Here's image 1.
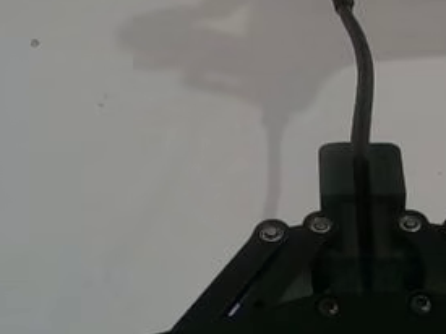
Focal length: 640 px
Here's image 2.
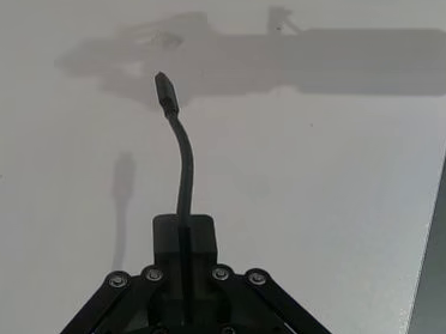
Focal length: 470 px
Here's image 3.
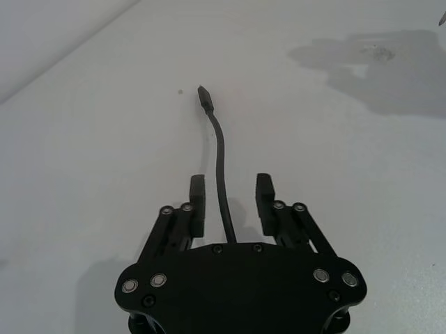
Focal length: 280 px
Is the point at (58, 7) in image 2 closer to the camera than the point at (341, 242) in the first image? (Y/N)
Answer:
N
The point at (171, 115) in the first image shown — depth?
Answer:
approx. 0.367 m
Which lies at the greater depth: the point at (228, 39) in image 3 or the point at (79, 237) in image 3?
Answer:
the point at (228, 39) in image 3
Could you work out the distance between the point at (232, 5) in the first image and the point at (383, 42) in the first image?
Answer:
approx. 0.099 m
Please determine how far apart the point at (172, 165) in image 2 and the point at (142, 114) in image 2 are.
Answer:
approx. 0.058 m
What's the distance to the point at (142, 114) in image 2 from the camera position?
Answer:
approx. 0.383 m
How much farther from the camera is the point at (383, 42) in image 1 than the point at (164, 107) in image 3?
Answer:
0.052 m
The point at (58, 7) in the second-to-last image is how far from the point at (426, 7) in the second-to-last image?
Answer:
approx. 0.342 m
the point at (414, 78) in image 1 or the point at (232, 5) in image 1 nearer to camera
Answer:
the point at (414, 78) in image 1
